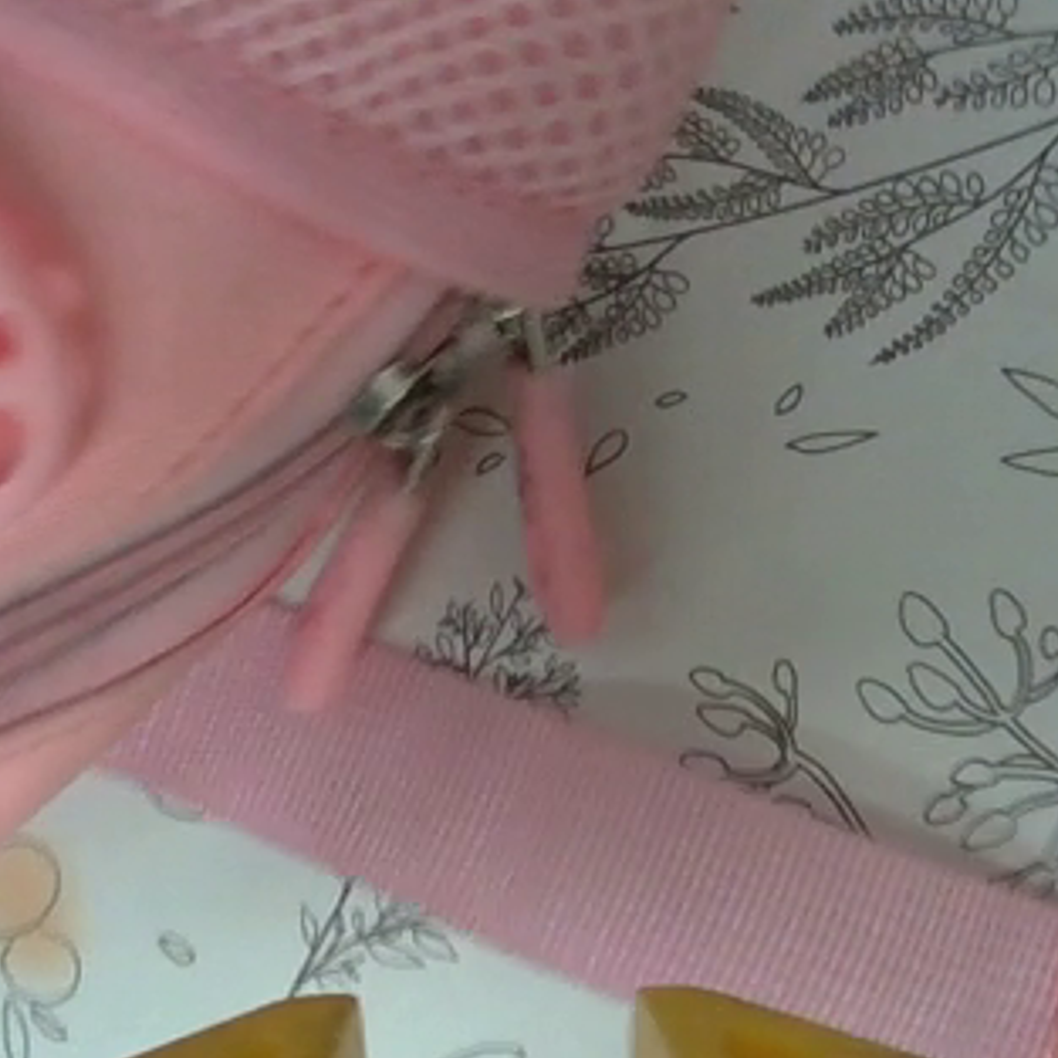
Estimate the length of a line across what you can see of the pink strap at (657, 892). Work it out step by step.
True size ≈ 2.5 cm
Opposite edges: (619, 993), (701, 778)
Apparent size = sqrt((701 - 619)^2 + (993 - 778)^2) = 230 px
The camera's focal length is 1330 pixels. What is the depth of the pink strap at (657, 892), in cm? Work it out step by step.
Distance = focal length * true size / apparent size = 1330 * 2.5 / 230 = 14.5 cm
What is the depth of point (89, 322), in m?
0.108
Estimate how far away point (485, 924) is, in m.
0.147
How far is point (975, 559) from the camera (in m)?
0.139
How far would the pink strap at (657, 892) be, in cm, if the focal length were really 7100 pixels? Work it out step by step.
Distance = focal length * true size / apparent size = 7100 * 2.5 / 230 = 77.2 cm
